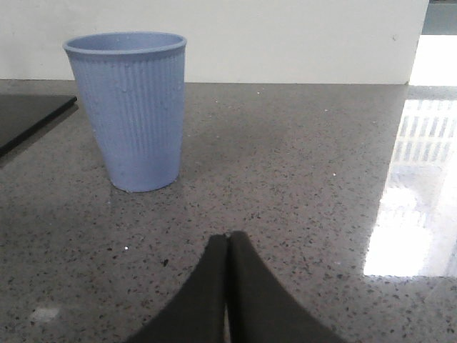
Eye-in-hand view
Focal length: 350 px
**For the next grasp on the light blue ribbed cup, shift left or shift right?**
Left.

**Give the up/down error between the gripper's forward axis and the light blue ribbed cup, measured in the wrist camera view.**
1.0 inches up.

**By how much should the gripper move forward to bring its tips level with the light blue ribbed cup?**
5.2 inches.

